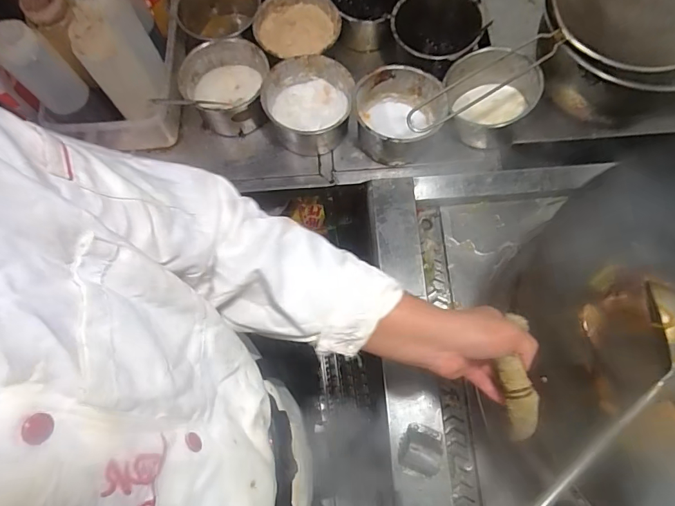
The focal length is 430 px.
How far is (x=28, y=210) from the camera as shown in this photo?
210 millimetres

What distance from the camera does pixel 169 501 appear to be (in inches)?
10.22

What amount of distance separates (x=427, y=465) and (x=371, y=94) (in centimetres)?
59.6

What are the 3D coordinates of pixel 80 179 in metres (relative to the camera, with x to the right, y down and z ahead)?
(-0.153, -0.043, 0.257)

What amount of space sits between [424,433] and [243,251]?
42.2 cm

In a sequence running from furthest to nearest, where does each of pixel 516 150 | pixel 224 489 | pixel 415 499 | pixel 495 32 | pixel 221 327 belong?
pixel 495 32
pixel 516 150
pixel 415 499
pixel 221 327
pixel 224 489

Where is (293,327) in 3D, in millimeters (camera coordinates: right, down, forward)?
(-40, 68, 392)

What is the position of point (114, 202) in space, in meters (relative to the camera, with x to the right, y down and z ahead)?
(-0.141, -0.032, 0.274)

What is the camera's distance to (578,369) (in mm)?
606

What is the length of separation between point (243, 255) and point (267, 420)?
151 millimetres

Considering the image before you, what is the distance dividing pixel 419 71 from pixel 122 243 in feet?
2.04

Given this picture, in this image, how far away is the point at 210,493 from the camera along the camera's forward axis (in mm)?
287

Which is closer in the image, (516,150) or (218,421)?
(218,421)

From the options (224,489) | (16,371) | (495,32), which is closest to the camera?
(16,371)

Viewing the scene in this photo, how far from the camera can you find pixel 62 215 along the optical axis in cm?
22.3

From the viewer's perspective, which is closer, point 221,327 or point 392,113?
point 221,327

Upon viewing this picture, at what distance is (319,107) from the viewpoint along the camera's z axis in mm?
787

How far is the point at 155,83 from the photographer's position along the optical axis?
0.68 m

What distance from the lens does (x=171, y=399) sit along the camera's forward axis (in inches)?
10.66

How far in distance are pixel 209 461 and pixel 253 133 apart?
2.027ft

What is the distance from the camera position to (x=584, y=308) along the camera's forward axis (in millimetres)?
612

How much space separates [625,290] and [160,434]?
589 mm

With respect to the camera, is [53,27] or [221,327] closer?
[221,327]
